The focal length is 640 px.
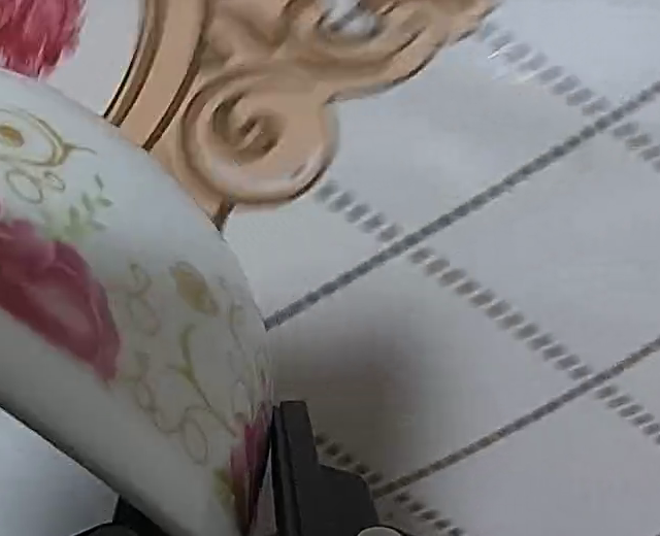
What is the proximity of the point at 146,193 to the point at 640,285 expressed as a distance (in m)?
0.12

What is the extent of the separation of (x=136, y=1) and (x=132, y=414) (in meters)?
0.13

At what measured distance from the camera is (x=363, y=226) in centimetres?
16.0

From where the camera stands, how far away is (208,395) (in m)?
0.08

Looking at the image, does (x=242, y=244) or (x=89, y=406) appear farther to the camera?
(x=242, y=244)

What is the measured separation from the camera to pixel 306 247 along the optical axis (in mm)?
162

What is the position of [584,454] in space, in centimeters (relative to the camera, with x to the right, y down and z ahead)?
(7.0, 5.0, 15.8)

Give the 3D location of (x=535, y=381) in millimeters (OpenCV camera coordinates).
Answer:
(54, 29, 158)

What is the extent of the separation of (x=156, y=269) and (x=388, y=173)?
0.09 meters

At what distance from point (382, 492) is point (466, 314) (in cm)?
5.4

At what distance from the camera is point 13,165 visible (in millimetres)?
72

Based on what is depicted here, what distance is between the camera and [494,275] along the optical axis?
15.6cm

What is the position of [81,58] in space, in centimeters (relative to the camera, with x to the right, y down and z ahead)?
(-7.0, -6.1, 16.5)

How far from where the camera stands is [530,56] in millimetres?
149

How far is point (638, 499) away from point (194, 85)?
0.553 ft

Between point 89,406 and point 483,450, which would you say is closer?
point 89,406

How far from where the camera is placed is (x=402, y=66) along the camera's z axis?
15.4 centimetres

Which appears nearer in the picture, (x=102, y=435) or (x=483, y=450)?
(x=102, y=435)

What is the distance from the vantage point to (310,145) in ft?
0.52

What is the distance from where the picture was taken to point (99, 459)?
0.210ft

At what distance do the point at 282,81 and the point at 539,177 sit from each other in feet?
0.23
